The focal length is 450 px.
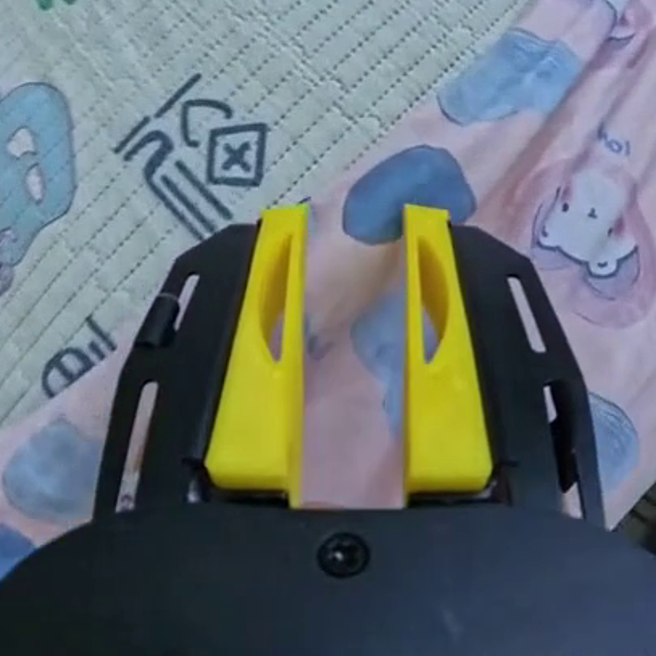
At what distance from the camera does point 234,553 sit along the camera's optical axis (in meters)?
0.056

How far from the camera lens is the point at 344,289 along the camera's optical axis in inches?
7.41

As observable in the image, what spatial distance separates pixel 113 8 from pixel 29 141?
3.12 inches

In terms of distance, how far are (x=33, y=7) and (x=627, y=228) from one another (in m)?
0.330

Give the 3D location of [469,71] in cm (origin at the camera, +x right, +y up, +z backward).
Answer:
(6.5, 11.3, -17.5)

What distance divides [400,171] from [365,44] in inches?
2.48

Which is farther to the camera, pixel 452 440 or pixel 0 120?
pixel 0 120

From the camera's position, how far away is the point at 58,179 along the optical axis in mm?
186

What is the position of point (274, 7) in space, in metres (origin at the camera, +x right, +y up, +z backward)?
(-0.028, 0.146, -0.173)

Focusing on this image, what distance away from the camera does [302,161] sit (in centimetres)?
18.3

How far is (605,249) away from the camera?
0.590ft

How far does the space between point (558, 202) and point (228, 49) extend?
0.167 meters

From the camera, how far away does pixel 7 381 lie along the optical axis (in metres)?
0.201

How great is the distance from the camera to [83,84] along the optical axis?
180 millimetres

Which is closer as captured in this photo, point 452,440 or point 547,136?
point 452,440

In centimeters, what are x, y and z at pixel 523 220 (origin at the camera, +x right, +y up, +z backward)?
(8.4, 4.3, -17.9)

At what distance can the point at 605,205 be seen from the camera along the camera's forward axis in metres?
0.177

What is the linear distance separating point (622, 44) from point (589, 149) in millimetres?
70

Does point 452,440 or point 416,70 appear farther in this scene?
point 416,70

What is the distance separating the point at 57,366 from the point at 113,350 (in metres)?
0.033

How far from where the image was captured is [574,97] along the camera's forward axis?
17.2cm
